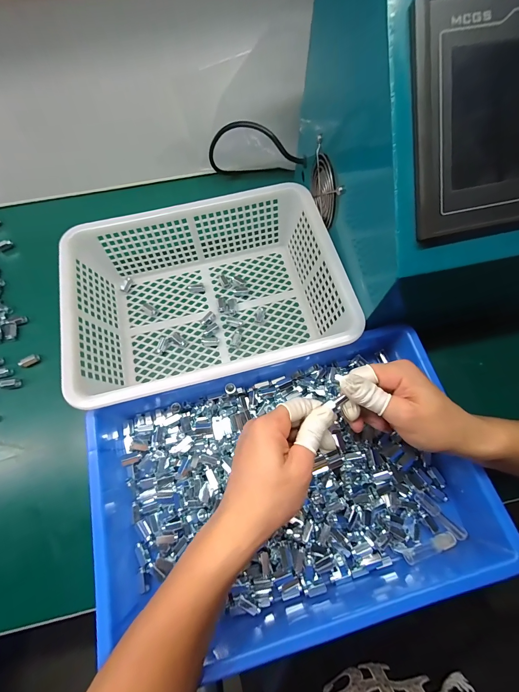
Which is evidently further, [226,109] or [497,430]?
[226,109]

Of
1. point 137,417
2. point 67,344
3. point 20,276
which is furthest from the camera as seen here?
point 20,276

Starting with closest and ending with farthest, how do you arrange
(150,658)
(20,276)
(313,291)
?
(150,658) → (313,291) → (20,276)

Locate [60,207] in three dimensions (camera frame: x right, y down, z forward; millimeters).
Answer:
(-347, -241, 505)

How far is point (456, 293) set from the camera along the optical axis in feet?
1.927

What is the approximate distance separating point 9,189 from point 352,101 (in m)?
0.536

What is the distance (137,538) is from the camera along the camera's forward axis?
0.304 meters

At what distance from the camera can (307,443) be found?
23.7cm

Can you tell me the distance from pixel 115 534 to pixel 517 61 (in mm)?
501

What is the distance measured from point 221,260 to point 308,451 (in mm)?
311

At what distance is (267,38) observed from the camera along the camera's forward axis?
328 mm

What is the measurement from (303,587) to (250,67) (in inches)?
23.00

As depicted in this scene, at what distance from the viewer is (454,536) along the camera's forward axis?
11.79 inches

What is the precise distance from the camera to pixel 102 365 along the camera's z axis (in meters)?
0.339

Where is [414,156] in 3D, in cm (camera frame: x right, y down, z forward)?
(11.4, -13.9, 21.2)

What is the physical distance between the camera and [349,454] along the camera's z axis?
316 mm

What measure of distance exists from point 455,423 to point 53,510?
422 millimetres

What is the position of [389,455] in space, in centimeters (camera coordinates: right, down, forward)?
(14.8, 12.5, 33.0)

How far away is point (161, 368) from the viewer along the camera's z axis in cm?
38.1

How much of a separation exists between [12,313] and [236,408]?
1.139 feet

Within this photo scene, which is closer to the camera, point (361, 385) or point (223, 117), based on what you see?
point (361, 385)

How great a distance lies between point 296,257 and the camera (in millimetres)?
416

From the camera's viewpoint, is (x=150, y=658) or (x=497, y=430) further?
(x=497, y=430)
